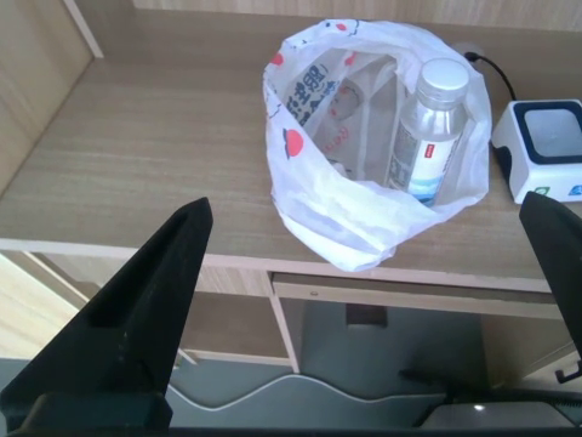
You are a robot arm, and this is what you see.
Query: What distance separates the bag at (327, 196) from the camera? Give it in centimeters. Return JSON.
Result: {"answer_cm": 37.5}
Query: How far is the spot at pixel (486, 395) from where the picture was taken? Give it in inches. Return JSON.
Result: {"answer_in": 38.0}
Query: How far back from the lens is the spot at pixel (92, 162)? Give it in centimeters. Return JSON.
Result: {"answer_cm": 53.4}
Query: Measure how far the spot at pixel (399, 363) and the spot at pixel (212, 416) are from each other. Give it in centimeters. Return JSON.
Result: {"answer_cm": 49.3}
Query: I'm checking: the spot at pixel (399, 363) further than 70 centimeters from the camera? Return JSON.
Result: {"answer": true}
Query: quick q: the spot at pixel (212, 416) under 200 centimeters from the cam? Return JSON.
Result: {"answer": true}
